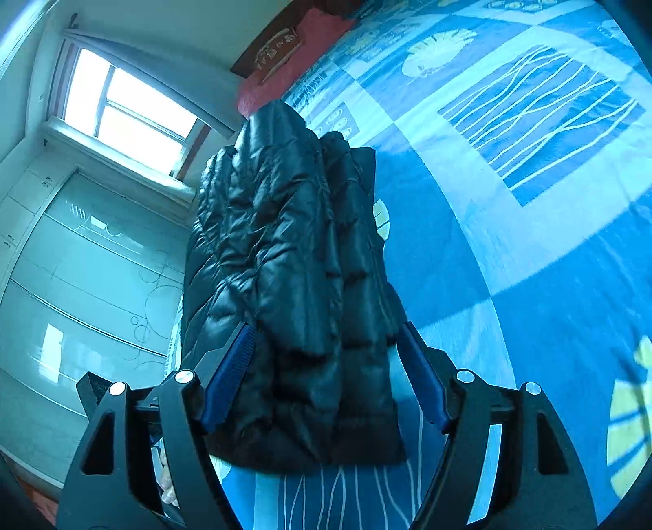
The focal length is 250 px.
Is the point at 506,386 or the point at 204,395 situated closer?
the point at 204,395

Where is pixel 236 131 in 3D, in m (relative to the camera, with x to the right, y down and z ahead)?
(-0.667, -0.969, 1.564)

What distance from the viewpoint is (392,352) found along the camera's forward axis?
0.14m

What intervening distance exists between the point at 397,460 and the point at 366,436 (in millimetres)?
24

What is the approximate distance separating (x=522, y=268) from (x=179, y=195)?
2402 mm

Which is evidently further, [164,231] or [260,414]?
[164,231]

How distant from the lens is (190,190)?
1974 mm

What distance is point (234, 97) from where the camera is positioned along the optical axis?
4.432ft

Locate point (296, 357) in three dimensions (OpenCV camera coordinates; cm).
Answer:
(-1.4, 4.3, 10.9)

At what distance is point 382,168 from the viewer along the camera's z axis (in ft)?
0.74

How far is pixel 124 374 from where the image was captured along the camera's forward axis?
4.409 ft

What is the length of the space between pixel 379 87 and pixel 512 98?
22.4cm

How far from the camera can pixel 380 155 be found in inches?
9.28

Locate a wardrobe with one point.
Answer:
(82, 285)

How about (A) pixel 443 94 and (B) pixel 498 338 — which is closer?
(B) pixel 498 338

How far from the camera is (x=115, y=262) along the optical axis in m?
1.64

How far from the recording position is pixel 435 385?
6.9 cm

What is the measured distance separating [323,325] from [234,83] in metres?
1.81
